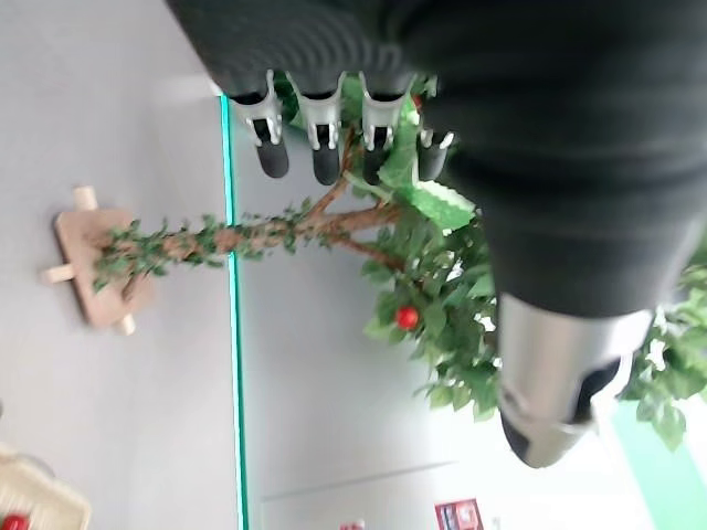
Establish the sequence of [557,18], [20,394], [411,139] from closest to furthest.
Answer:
[557,18], [411,139], [20,394]

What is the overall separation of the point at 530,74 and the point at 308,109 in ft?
0.314

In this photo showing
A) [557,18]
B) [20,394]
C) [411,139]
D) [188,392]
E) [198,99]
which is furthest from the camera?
[198,99]

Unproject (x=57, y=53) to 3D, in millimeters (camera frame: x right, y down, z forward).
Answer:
(-474, -366, 537)

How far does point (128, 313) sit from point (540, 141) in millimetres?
647

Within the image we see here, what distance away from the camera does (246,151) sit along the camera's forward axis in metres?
1.270

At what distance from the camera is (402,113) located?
0.132 m

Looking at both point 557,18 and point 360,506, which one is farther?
point 360,506

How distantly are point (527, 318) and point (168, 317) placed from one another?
78.8cm

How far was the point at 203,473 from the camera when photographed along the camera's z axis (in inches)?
30.43

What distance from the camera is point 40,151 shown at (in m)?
0.478

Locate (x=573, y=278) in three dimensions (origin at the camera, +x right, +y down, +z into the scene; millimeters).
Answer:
(40, -1, 65)

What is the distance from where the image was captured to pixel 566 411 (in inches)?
3.37

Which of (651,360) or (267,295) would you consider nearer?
(651,360)

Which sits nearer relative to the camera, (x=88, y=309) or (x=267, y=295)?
(x=88, y=309)

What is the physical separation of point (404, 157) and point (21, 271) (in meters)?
0.515

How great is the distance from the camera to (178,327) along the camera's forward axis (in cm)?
76.3

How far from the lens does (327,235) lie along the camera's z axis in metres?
0.567

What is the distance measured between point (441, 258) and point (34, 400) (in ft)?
1.773

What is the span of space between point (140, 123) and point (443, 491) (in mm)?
1104

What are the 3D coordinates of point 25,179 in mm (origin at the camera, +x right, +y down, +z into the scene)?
(-433, -139, 448)

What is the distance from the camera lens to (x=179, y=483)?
26.46 inches

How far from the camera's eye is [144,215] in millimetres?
710
